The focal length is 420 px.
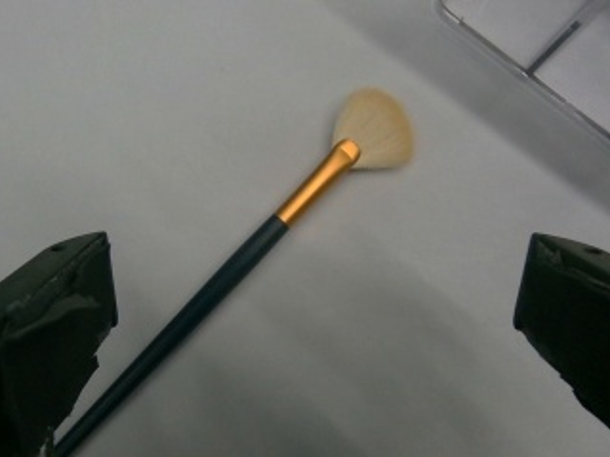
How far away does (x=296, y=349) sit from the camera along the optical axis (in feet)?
0.44

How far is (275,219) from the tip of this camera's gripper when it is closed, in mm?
25

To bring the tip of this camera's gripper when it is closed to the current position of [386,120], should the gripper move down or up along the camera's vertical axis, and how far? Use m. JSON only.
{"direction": "up", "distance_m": 0.043}

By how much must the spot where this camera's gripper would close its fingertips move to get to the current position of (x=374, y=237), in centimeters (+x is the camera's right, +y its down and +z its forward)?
(2.3, -0.4, 2.8)

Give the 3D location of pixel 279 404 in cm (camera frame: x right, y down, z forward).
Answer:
(-0.8, 5.5, 12.9)

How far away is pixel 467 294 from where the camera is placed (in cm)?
13.8

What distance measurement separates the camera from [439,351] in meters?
0.13

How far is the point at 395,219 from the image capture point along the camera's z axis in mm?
142

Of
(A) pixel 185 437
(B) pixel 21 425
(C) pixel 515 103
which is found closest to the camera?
(B) pixel 21 425

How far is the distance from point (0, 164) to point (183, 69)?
0.07m

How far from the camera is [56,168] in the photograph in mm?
142

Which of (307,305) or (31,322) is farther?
(307,305)

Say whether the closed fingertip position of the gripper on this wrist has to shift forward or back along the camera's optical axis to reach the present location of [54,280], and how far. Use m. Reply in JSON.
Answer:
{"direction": "back", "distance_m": 0.045}

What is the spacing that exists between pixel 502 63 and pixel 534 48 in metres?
0.01

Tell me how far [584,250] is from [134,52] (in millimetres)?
153

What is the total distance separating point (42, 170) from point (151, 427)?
0.317 ft

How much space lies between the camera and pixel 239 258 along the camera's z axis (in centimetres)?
13.3

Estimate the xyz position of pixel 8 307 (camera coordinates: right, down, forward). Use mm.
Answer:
(-44, 12, 58)

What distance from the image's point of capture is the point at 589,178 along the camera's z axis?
0.481 feet

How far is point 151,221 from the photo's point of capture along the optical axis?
139mm

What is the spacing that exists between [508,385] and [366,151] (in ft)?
0.28

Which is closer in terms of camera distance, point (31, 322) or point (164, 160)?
point (31, 322)

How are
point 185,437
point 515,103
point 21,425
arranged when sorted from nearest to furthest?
point 21,425 < point 185,437 < point 515,103

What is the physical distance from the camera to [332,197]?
14.3 centimetres

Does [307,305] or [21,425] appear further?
[307,305]

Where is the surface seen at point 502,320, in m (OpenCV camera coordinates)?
(0.062, 0.029, 0.137)

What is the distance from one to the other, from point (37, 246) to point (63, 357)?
8.8cm
